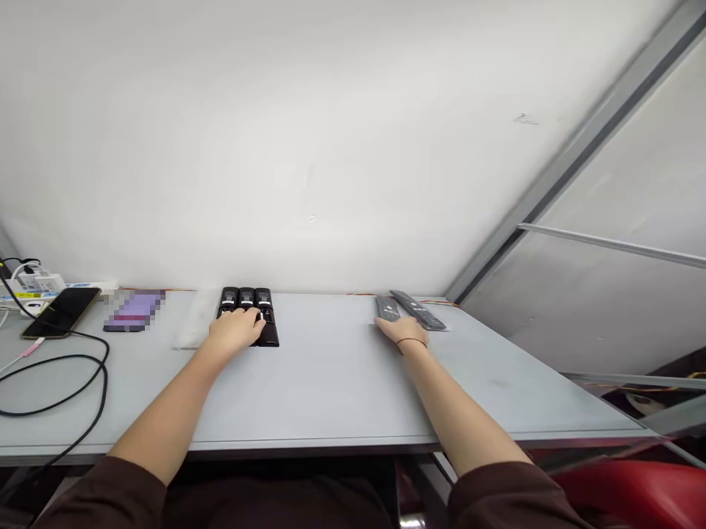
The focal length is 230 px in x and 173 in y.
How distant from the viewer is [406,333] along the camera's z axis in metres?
0.493

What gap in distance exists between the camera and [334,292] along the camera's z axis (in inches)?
26.53

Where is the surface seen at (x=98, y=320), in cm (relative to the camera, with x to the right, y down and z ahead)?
(-47.2, 14.7, 30.5)

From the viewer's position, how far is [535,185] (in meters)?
0.679

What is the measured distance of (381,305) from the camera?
64.7 centimetres

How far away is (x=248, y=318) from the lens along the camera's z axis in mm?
342

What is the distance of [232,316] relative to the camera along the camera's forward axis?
32.4cm

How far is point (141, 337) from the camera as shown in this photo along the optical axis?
32.3 centimetres

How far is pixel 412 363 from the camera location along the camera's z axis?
44.2 centimetres

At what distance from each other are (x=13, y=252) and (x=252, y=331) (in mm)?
585

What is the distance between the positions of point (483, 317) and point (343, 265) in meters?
0.458

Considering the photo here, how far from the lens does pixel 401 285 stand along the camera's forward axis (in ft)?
2.511

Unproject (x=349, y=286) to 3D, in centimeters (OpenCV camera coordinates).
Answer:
(-1.4, 7.9, 69.3)

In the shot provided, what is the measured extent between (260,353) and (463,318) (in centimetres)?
51.2

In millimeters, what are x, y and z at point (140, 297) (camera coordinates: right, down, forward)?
(-476, 106, 407)
